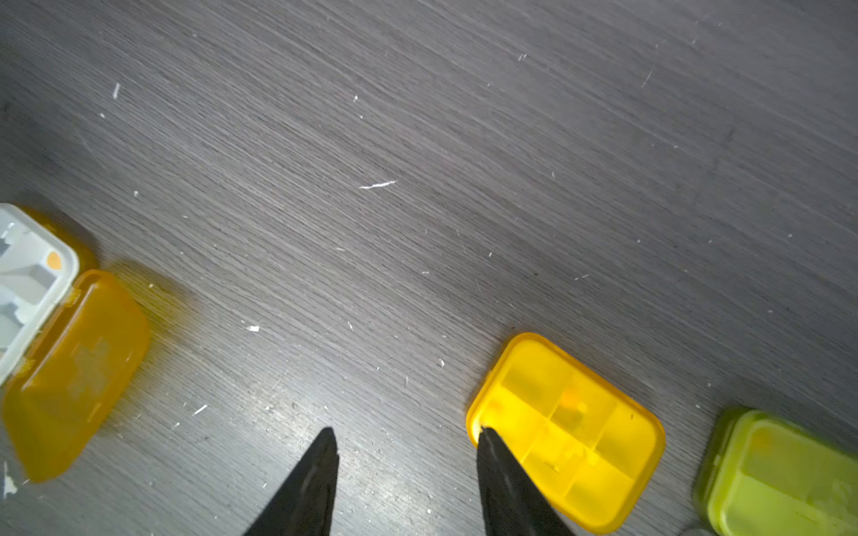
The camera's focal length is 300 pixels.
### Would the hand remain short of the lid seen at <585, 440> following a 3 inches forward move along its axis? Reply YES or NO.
NO.

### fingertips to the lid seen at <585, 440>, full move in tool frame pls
3.5 inches right, then 2.4 inches down, then 1.8 inches forward.

